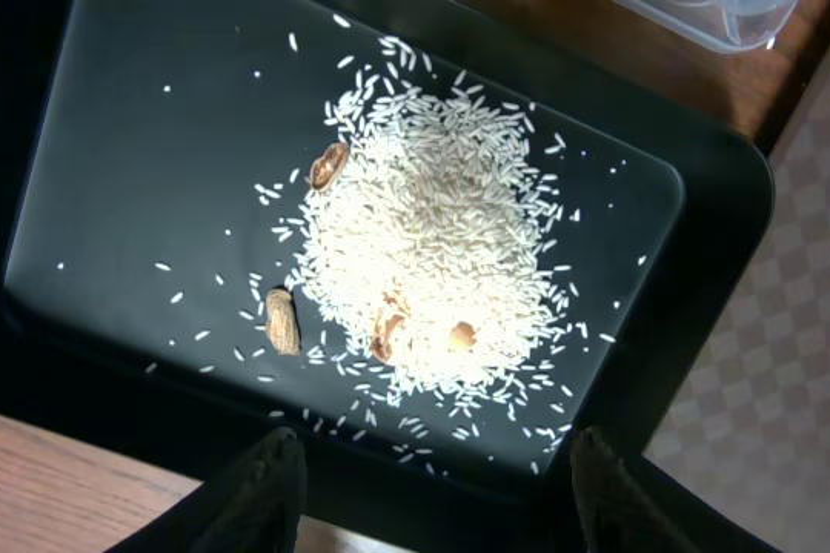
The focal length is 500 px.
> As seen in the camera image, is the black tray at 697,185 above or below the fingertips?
Above.
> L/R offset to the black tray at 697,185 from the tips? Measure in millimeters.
105 millimeters right.
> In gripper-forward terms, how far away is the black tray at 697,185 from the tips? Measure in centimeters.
12.4 centimeters.
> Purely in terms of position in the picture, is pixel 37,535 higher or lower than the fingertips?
Lower.
